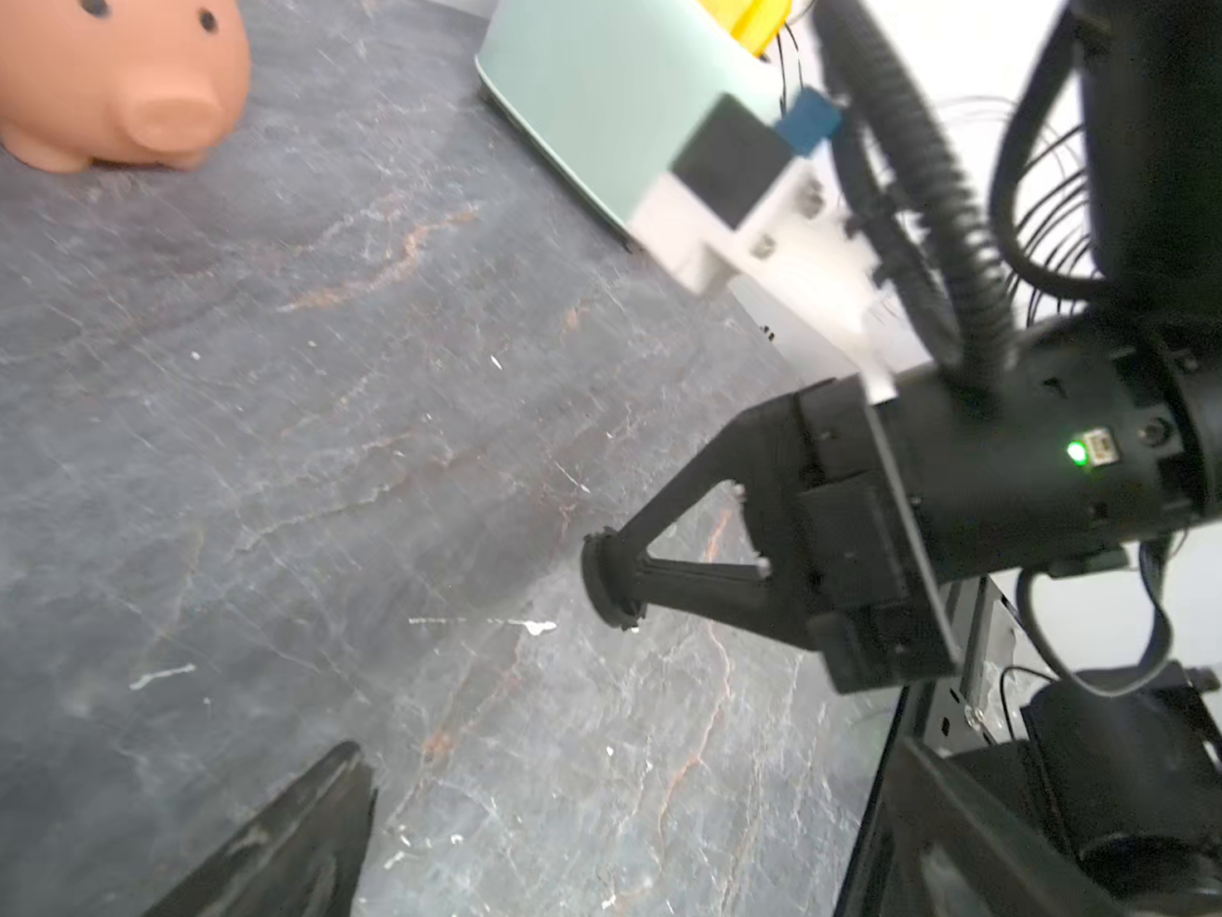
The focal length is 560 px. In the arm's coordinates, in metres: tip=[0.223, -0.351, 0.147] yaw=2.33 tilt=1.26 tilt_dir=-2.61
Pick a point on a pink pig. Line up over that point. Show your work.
Pink pig: pixel (87, 31)
Where the gripper would land: (382, 854)
Offset right in the picture ~ -0.184 m
Offset up in the picture ~ 0.207 m
Picture right, in the arm's axes = (cos(yaw), sin(yaw)) = (cos(2.33), sin(2.33)) = (-0.688, 0.725)
Picture up, in the arm's axes = (-sin(yaw), cos(yaw)) = (-0.725, -0.688)
Move = offset right * picture right + offset up * picture up = -0.184 * (-0.688, 0.725) + 0.207 * (-0.725, -0.688) = (-0.023, -0.276) m
Goal = tip + move = (0.223, -0.351) + (-0.023, -0.276) = (0.200, -0.627) m
Length of the move = sqrt((-0.023)**2 + (-0.276)**2) = 0.277 m
Lined up before moving (within 0.02 m)? 0.277 >= 0.02, so no
